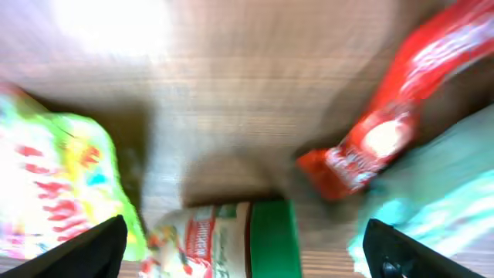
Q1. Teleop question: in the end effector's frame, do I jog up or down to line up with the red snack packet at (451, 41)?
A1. up

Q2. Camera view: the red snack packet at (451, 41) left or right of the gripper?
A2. right

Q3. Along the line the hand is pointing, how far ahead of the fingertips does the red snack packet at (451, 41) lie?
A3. 4.3cm

